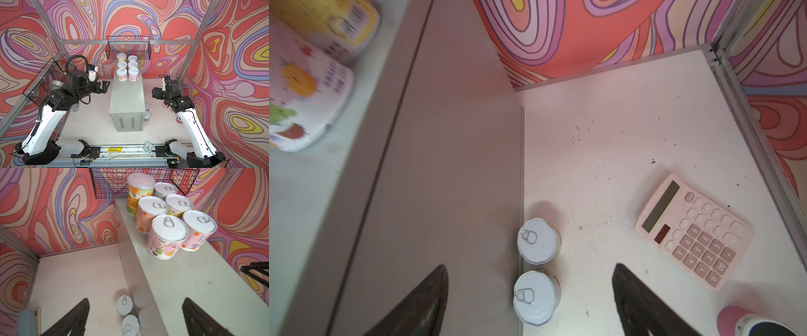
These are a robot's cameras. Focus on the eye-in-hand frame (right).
Prompt: In this picture, the pink calculator at (694, 232) is left of the gripper or right?
Response: right

Prompt: Tell me the along-axis distance from the gripper's tips to the pink calculator at (694, 232). [inches] A rough figure will do. Digits only.
Response: 7

